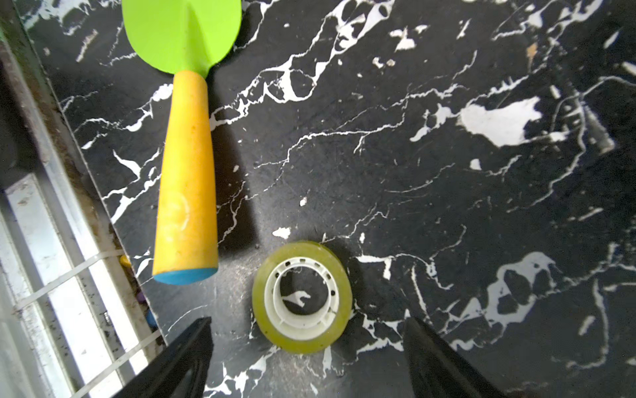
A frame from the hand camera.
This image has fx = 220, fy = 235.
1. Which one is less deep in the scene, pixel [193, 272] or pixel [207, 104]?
pixel [193, 272]
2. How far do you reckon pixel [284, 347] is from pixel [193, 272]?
5.4 centimetres
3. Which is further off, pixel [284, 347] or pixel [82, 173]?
pixel [82, 173]
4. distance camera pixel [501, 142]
12.1 centimetres
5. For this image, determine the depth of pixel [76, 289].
13.0 centimetres
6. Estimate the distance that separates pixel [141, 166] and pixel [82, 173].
4.2 centimetres
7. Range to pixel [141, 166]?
13.5 centimetres
